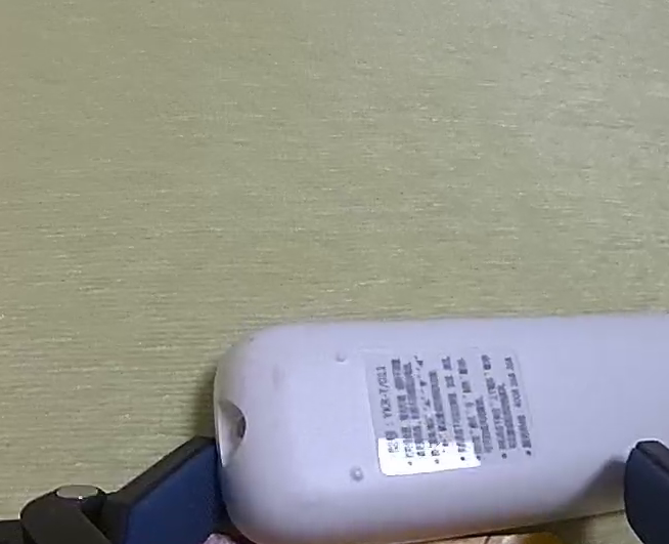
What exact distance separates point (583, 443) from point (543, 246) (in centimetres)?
8.4

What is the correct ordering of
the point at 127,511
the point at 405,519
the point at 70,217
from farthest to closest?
the point at 70,217
the point at 405,519
the point at 127,511

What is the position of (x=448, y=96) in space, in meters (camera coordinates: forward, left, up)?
(0.245, -0.037, 0.058)

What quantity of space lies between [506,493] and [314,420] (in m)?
0.040

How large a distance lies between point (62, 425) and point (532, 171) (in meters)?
0.156

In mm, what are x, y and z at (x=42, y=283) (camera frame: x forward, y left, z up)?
(193, 78, -3)

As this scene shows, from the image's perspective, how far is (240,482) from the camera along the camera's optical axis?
13.8cm

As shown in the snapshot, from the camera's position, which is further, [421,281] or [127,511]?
[421,281]

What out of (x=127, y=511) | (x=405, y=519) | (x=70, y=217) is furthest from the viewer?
(x=70, y=217)

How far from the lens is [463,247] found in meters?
0.213

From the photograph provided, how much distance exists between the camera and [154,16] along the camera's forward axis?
9.88 inches

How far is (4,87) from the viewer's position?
228mm

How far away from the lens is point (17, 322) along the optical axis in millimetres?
186

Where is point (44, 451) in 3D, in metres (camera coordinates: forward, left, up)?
(0.169, 0.070, -0.042)

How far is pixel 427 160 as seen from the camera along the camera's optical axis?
0.752 feet

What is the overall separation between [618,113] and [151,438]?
18.9 centimetres

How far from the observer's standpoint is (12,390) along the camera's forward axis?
0.176m

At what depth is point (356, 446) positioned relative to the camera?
0.140 metres

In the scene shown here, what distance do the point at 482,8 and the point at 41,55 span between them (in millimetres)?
161

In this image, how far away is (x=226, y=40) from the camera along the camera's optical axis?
9.76 inches

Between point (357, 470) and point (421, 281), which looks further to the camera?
point (421, 281)

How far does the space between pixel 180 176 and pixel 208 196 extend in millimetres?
11
